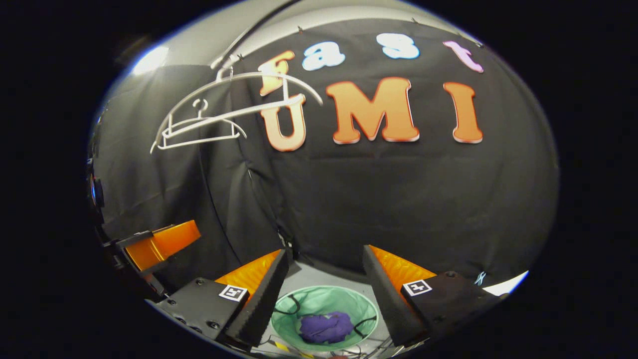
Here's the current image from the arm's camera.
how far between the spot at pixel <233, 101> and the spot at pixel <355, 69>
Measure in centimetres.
approx 87.9 centimetres
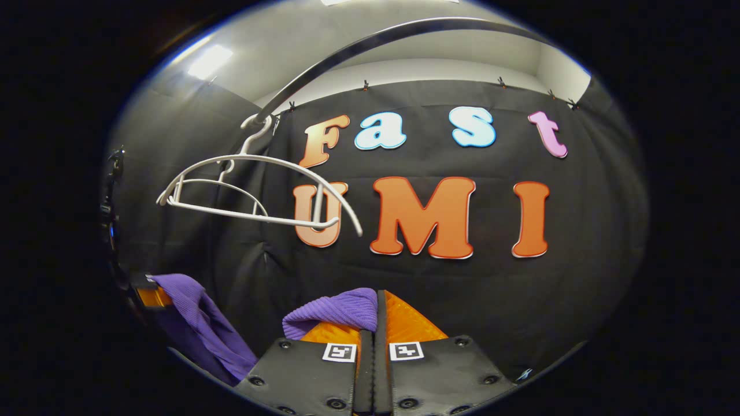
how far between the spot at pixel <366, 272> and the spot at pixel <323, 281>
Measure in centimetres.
approx 24.2 centimetres
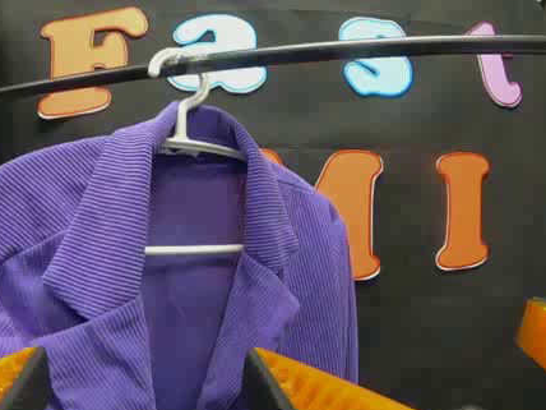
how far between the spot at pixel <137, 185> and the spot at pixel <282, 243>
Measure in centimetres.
approx 13.7 centimetres
